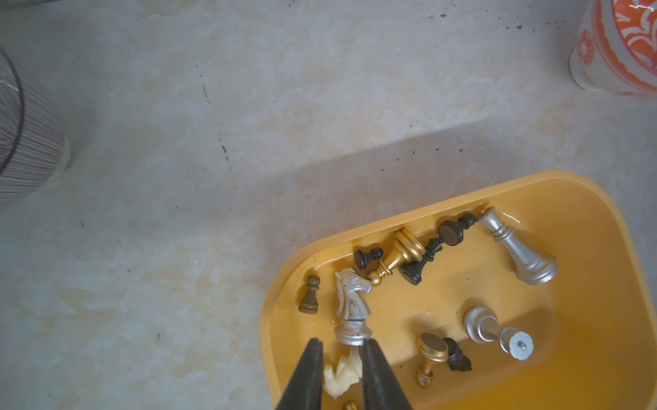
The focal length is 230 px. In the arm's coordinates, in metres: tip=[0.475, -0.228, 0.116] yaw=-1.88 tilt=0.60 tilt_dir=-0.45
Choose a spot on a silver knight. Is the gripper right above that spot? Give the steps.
Silver knight: pixel (352, 298)
Going straight down, the gripper lands at: (323, 293)
Offset right in the picture ~ 0.022 m
Offset up in the picture ~ 0.000 m
Picture right, in the arm's axes = (cos(yaw), sin(yaw)) = (cos(-1.88), sin(-1.88)) = (-0.304, -0.953)
Picture up, in the arm's axes = (-sin(yaw), cos(yaw)) = (0.953, -0.304)
Move = offset right * picture right + offset up * picture up = 0.022 * (-0.304, -0.953) + 0.000 * (0.953, -0.304) = (-0.007, -0.021) m
Target = tip + move = (0.475, -0.228) + (-0.007, -0.021) = (0.468, -0.249) m
Length of the move = sqrt((-0.007)**2 + (-0.021)**2) = 0.022 m
Lined up (within 0.02 m)? 0.022 >= 0.02, so no
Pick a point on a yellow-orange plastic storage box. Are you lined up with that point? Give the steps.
Yellow-orange plastic storage box: pixel (597, 320)
Going straight down, the gripper lands at: (323, 293)
Offset right in the picture ~ 0.206 m
Offset up in the picture ~ -0.016 m
Picture right, in the arm's axes = (cos(yaw), sin(yaw)) = (cos(-1.88), sin(-1.88)) = (-0.304, -0.953)
Picture up, in the arm's axes = (-sin(yaw), cos(yaw)) = (0.953, -0.304)
Move = offset right * picture right + offset up * picture up = 0.206 * (-0.304, -0.953) + (-0.016) * (0.953, -0.304) = (-0.078, -0.191) m
Target = tip + move = (0.475, -0.228) + (-0.078, -0.191) = (0.397, -0.419) m
Length of the move = sqrt((-0.078)**2 + (-0.191)**2) = 0.206 m
Lined up (within 0.02 m)? 0.206 >= 0.02, so no
